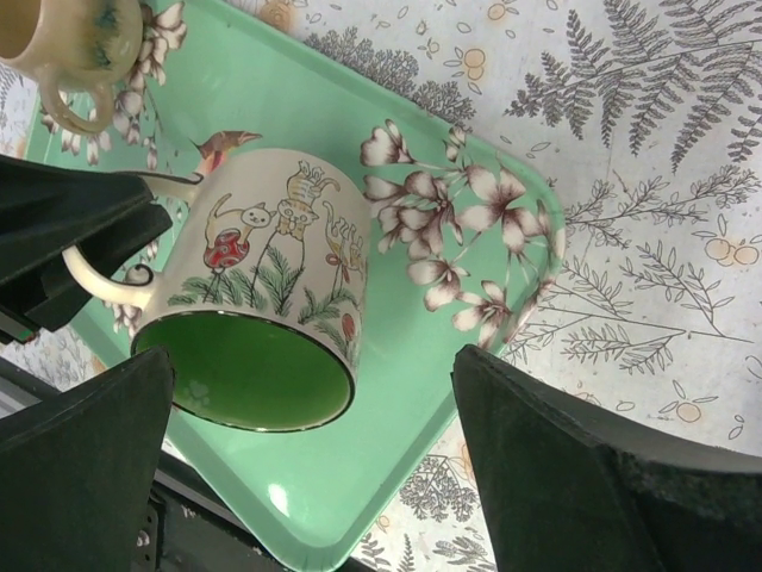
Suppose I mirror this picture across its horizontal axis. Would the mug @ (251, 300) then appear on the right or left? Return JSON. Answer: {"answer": "left"}
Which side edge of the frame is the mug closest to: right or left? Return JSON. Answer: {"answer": "left"}
